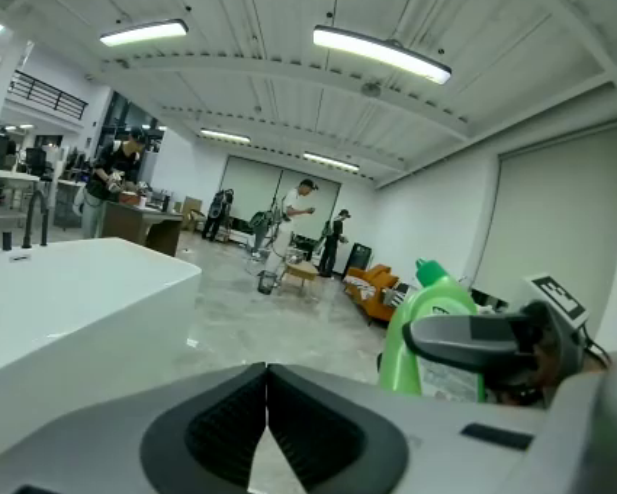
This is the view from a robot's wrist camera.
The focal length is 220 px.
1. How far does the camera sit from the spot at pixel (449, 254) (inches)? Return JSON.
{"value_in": 111.0}
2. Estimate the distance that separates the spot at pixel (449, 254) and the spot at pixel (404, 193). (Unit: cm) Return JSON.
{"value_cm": 223.5}
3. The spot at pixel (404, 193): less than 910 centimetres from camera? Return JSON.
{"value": true}
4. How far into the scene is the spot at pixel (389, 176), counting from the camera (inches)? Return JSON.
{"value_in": 202.0}
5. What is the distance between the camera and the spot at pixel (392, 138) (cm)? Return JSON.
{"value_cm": 374.7}
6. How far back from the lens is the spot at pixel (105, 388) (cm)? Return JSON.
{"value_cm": 47.8}
